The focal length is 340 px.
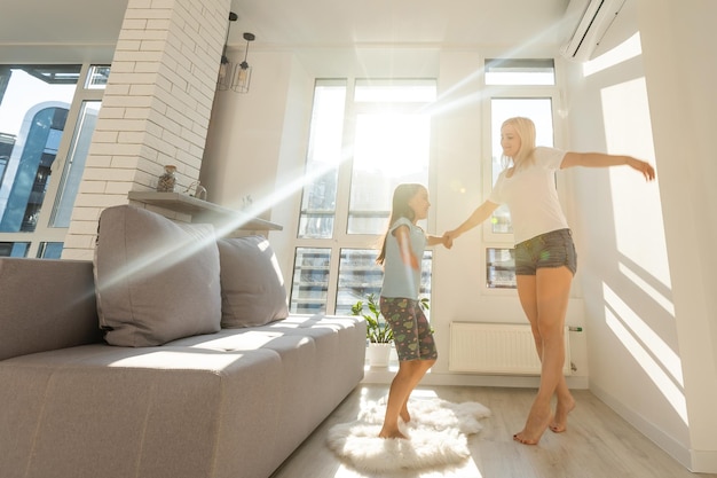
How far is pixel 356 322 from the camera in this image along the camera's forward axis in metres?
2.36

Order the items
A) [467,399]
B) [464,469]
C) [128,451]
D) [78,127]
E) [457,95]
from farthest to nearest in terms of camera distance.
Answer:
[78,127], [457,95], [467,399], [464,469], [128,451]

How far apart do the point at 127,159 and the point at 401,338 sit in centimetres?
213

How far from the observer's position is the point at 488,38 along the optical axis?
3.28m

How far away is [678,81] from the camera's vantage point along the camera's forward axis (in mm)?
1752

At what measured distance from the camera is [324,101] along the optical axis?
3.92m

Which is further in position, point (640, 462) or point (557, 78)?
point (557, 78)

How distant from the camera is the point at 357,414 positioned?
1924mm

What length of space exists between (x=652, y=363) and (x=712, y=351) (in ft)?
1.06

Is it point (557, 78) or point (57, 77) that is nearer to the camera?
point (557, 78)

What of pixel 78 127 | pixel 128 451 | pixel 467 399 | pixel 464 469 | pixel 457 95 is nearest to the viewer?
pixel 128 451

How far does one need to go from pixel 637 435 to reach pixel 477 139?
94.6 inches

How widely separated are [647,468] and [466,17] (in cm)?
333

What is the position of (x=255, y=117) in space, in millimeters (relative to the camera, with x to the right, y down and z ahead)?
(-1021, -1209, 3430)

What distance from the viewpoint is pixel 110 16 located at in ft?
11.0

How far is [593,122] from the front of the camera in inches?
103

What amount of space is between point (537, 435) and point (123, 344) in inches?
68.7

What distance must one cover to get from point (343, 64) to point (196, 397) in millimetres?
3724

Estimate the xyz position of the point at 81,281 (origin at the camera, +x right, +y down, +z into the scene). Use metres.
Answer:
(-0.94, 0.14, 1.17)

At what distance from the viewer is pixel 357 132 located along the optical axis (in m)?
3.73

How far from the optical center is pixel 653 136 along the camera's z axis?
174cm

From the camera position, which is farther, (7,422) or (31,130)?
(31,130)

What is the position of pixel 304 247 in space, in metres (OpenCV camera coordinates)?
(-0.55, 0.08, 3.49)
